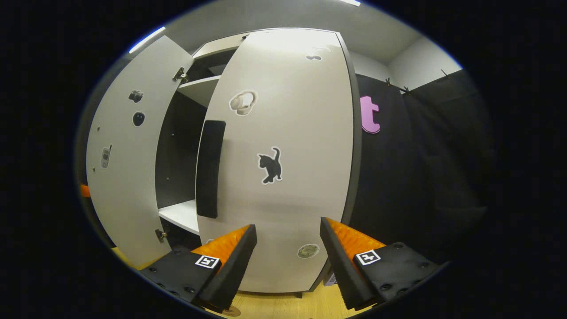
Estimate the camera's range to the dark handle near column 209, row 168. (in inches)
around 6.4 in
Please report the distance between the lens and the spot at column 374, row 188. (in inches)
around 26.8 in
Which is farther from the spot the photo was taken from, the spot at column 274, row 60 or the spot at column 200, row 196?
the spot at column 274, row 60
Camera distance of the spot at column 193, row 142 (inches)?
around 18.3 in
